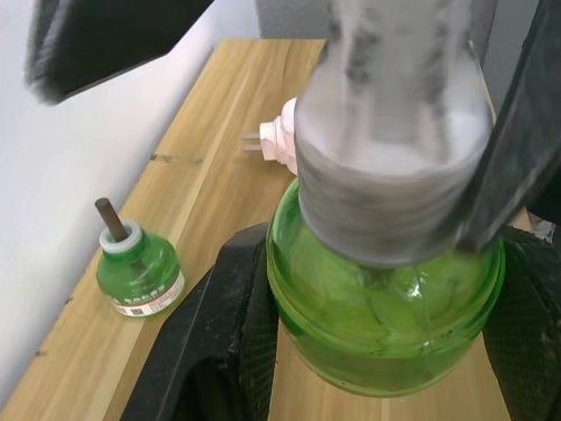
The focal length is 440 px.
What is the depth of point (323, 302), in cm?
6.7
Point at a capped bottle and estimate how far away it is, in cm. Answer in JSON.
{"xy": [385, 315], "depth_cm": 6.5}
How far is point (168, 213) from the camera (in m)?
0.302
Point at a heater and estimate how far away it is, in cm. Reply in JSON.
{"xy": [275, 138], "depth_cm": 32.6}
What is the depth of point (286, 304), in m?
0.072
